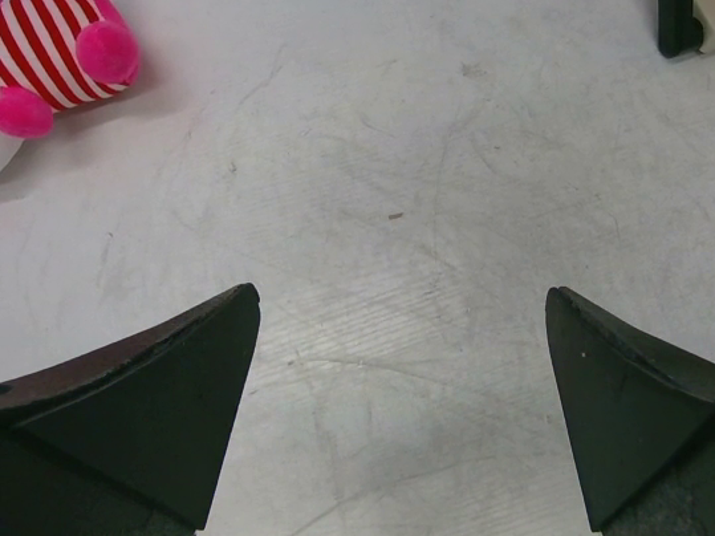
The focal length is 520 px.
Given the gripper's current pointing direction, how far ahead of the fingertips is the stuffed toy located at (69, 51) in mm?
Estimated 219 millimetres.
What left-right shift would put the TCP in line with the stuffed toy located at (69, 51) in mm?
Estimate: 226 millimetres to the left.
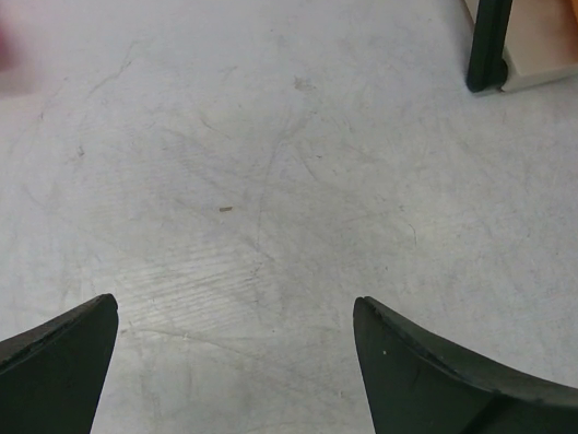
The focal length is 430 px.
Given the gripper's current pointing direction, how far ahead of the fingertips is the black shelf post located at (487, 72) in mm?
Estimated 271 millimetres.
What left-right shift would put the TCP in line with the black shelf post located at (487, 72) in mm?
Estimate: 202 millimetres to the right.
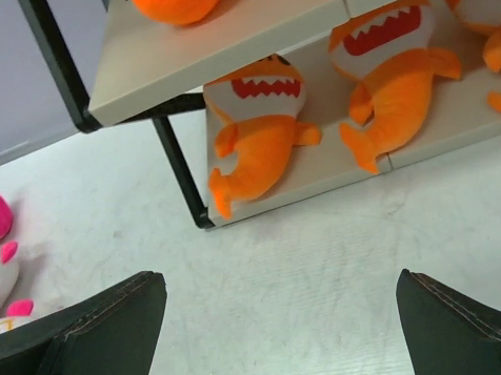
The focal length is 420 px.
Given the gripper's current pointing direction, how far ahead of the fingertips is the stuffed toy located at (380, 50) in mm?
Estimated 339 millimetres.
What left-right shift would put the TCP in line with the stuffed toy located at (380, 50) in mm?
Estimate: 108 millimetres to the right.
